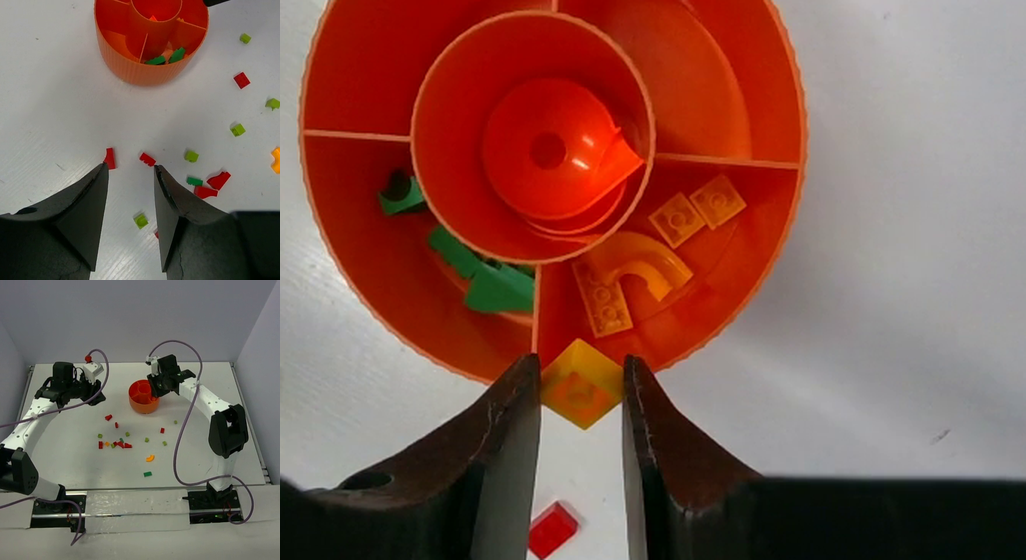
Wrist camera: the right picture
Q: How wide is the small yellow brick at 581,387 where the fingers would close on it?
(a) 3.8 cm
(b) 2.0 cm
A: b
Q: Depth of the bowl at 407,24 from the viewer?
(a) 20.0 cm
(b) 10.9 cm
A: a
